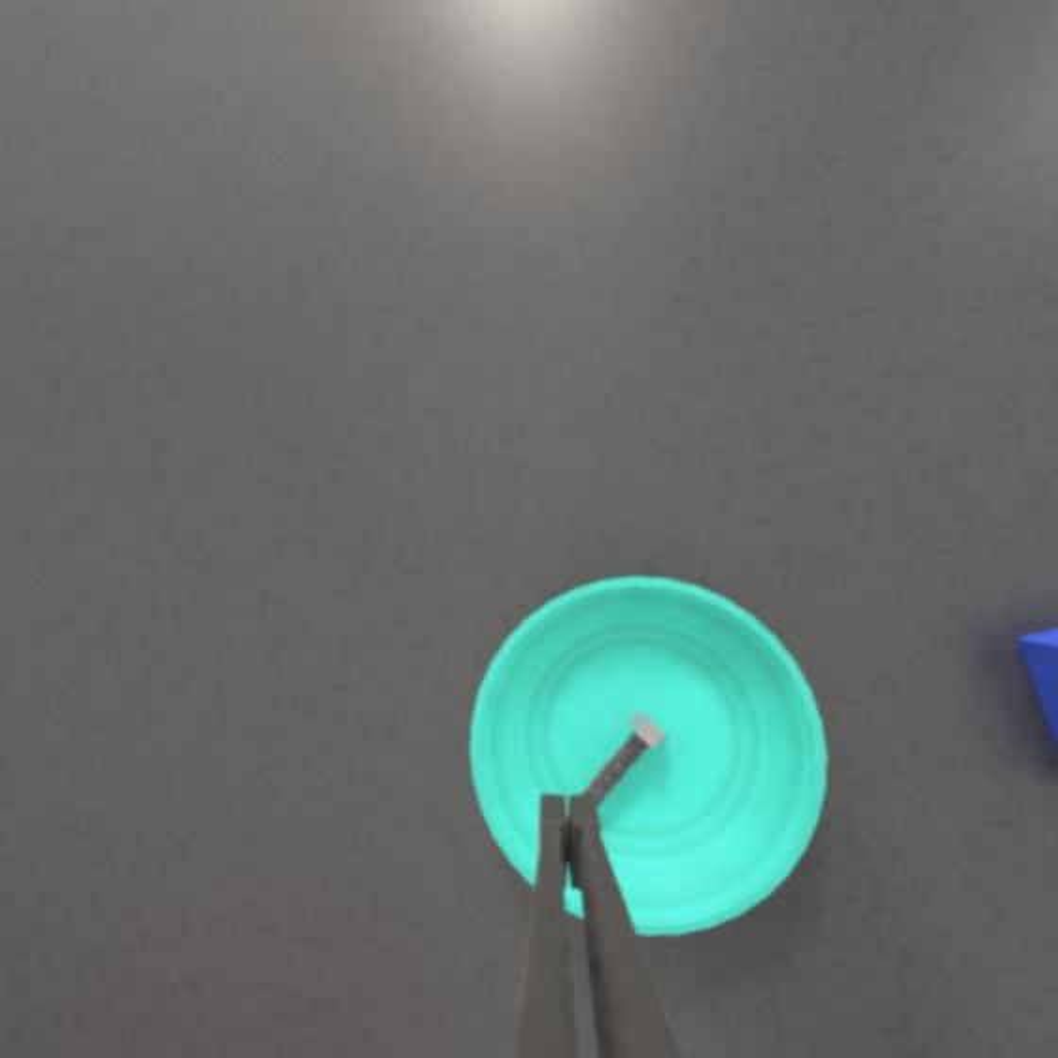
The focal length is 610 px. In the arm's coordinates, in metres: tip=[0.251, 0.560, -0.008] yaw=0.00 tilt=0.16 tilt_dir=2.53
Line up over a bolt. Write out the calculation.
Bolt: pixel (626, 754)
Going straight down, the gripper lands at: (580, 750)
Gap right in the picture: about 0.016 m
Gap up in the picture: about 0.003 m
Picture right, in the arm's axes = (cos(yaw), sin(yaw)) = (cos(0.00), sin(0.00)) = (1.000, 0.000)
Picture up, in the arm's axes = (-sin(yaw), cos(yaw)) = (0.000, 1.000)
Move = gap right * picture right + gap up * picture up = 0.016 * (1.000, 0.000) + 0.003 * (0.000, 1.000) = (0.016, 0.003) m
New position = tip + move = (0.251, 0.560) + (0.016, 0.003) = (0.267, 0.563) m
Length of the move = sqrt(0.016^2 + 0.003^2) = 0.016 m
Lined up before moving (within 0.02 m)? 0.016 < 0.02, so yes
